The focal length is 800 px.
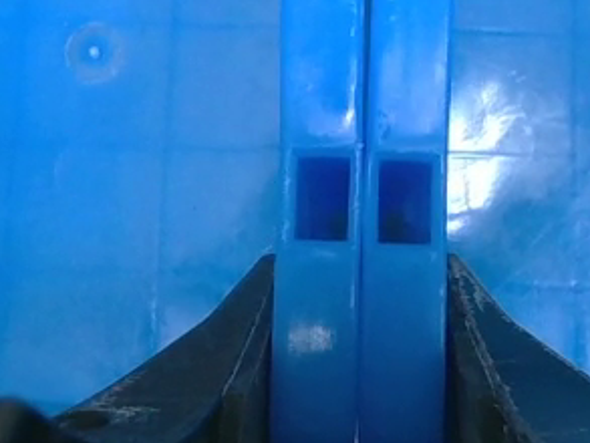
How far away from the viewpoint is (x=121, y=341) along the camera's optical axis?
210 millimetres

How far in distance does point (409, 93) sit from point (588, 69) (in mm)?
119

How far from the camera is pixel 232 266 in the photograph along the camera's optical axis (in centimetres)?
20.9

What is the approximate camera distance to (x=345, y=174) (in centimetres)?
10.8

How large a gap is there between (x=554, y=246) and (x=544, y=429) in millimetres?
140

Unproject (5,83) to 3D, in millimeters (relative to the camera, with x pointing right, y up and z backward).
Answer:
(-78, 38, -220)

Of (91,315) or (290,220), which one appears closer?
(290,220)

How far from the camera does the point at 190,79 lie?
0.215 m

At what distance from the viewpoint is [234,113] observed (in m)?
0.213

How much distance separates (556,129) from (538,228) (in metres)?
0.027

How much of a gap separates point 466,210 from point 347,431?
11.1cm

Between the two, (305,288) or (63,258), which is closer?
(305,288)

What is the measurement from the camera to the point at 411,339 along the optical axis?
106mm

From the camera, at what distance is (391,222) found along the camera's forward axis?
0.109 metres

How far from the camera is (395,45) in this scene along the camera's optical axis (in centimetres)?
11.0

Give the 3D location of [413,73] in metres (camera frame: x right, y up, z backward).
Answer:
(0.017, 0.021, -0.109)

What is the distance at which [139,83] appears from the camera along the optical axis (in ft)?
0.711

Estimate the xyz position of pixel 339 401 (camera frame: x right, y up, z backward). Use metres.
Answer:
(0.006, -0.024, -0.106)

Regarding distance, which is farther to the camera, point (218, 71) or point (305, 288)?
point (218, 71)

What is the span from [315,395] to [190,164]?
118 mm
